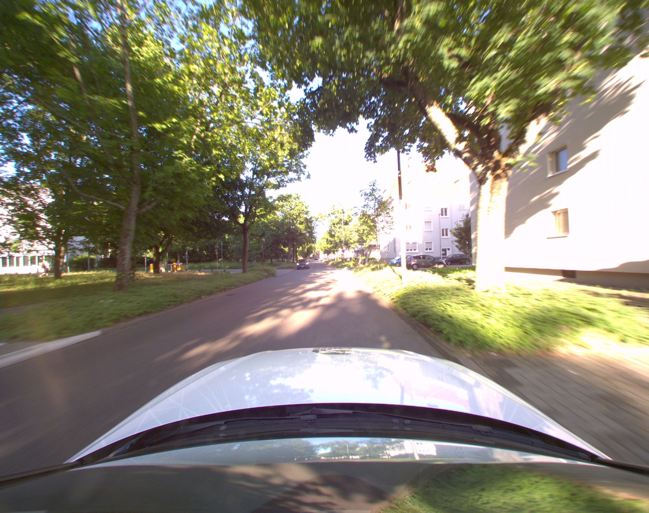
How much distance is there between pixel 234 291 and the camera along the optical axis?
42.3ft

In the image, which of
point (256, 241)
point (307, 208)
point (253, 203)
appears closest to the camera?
point (253, 203)

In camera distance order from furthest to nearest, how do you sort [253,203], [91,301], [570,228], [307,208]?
1. [307,208]
2. [253,203]
3. [570,228]
4. [91,301]

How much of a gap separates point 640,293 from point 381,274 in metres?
8.27

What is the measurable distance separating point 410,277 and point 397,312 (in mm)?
2810

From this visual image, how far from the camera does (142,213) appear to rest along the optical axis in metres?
8.80

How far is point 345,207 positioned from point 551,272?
41159mm

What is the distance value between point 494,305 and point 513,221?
1219 centimetres

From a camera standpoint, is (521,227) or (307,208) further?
(307,208)

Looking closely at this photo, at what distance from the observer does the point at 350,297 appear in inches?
359

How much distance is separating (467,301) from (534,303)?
0.96 metres

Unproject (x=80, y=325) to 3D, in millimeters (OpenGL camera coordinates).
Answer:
(-5544, -1557, -5418)

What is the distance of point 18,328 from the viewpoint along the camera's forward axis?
519 centimetres

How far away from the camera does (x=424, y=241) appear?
3596cm

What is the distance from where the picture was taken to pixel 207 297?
1026 centimetres

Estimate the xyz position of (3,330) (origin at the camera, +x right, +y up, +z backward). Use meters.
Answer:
(-6.68, -1.53, -4.98)

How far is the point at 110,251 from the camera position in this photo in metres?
42.1

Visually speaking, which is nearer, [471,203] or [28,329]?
[28,329]

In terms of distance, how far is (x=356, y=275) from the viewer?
59.0 feet

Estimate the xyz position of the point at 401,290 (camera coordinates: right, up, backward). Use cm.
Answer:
(219, -106, -735)

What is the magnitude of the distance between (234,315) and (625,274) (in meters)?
13.3

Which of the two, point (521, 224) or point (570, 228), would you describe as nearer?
point (570, 228)

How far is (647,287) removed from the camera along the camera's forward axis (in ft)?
26.1
